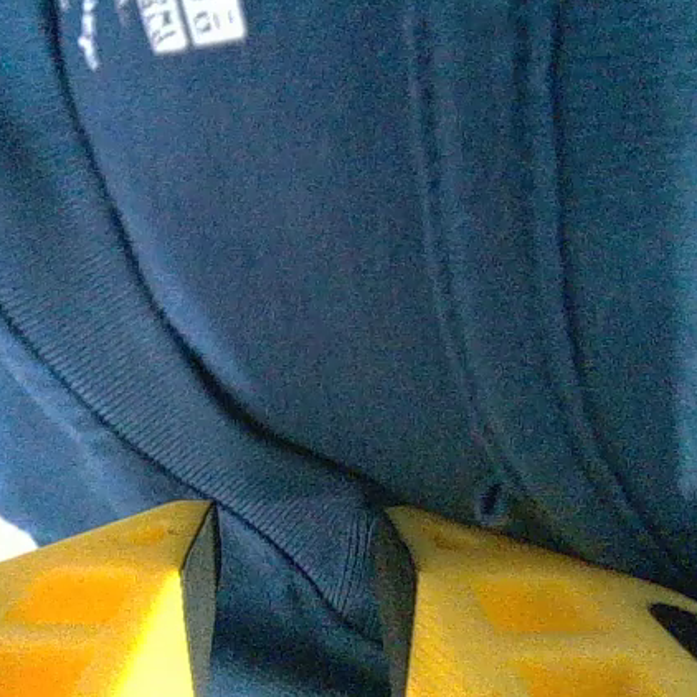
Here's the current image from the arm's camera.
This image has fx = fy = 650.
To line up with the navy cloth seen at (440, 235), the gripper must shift right.
